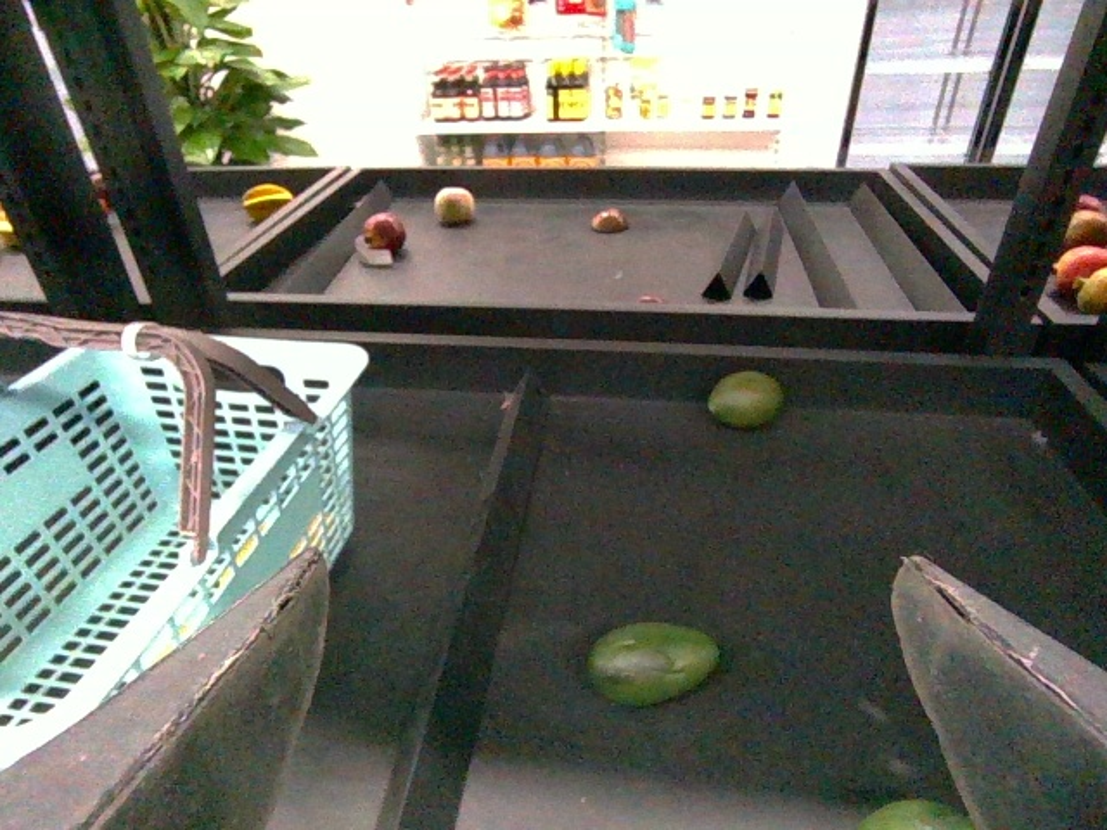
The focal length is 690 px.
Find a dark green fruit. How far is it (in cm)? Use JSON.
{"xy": [644, 664], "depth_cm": 51.2}
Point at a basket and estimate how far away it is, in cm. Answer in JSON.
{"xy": [106, 592], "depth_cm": 63.2}
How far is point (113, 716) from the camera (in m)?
0.066
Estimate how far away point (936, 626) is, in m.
0.089
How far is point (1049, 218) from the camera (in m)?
0.759
